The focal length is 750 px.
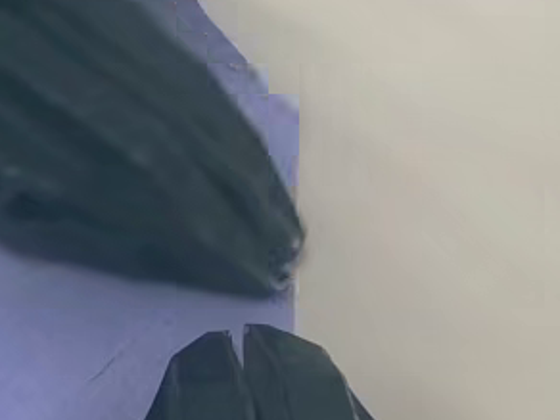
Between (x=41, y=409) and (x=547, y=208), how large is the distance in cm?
8.6

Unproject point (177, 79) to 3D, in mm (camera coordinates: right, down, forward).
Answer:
(-13, -16, 95)

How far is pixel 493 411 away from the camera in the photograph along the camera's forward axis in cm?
10.5

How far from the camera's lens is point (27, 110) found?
85 millimetres

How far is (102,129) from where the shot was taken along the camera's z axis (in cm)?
8.6

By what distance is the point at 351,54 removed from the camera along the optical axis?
0.142 metres

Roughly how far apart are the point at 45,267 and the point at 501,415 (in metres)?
0.066

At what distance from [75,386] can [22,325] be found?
0.011m

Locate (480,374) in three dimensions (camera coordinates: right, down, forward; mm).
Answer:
(28, 23, 108)

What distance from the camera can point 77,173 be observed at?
8.6 centimetres

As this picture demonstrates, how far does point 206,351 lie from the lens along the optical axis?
0.083m

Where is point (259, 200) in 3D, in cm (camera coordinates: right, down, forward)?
(-0.3, -0.1, 9.7)

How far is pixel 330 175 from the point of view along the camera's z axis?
4.86 inches

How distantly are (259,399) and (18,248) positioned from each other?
0.047m

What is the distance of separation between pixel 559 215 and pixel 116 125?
7.6cm

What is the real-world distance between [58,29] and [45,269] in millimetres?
33

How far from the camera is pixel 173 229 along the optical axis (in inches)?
3.52

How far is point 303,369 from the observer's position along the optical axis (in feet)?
0.256
